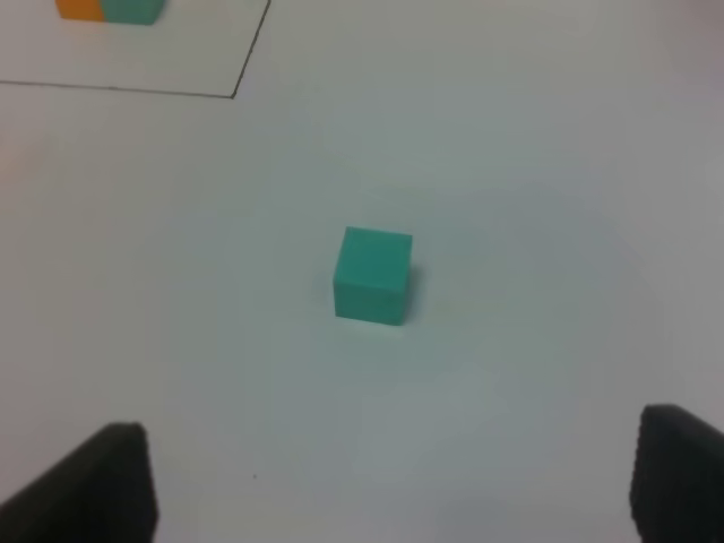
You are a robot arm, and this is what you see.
- Point to a teal cube. If it isn't there, say "not visible".
= (x=372, y=275)
